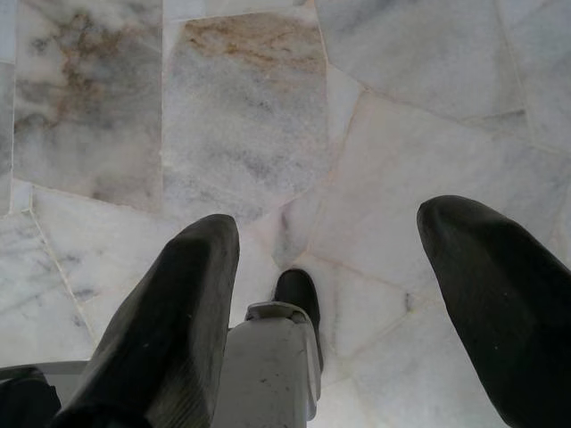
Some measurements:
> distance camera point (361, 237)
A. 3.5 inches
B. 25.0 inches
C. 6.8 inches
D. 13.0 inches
B
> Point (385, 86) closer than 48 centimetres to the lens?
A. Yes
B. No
B
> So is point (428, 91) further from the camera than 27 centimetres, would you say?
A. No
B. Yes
B
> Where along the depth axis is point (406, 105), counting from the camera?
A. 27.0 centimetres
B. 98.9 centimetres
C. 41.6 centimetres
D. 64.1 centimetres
D
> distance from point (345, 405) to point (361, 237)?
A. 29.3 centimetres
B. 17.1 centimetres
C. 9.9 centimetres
A
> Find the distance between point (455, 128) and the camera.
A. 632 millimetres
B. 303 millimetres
A
